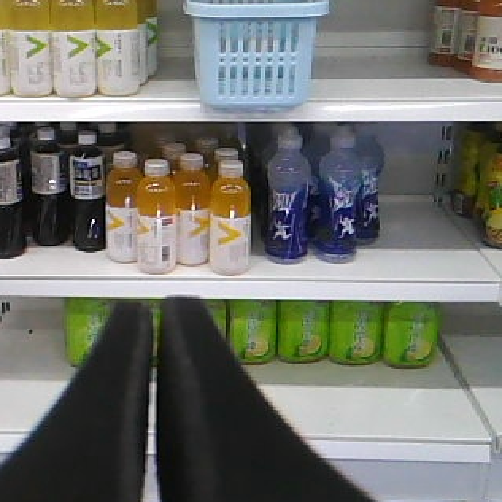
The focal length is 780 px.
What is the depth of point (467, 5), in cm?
130.4
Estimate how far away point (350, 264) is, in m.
1.311
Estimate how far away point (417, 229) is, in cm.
143.5
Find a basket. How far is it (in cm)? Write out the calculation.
Pixel: (254, 30)
Endpoints: (193, 38), (316, 35)
Apparent span = √((316 - 193)² + (38 - 35)²) = 123 px
Real span ≈ 16.7 cm
Depth = focal length × real span / apparent span = 780 × 16.7 / 123 = 105.9 cm
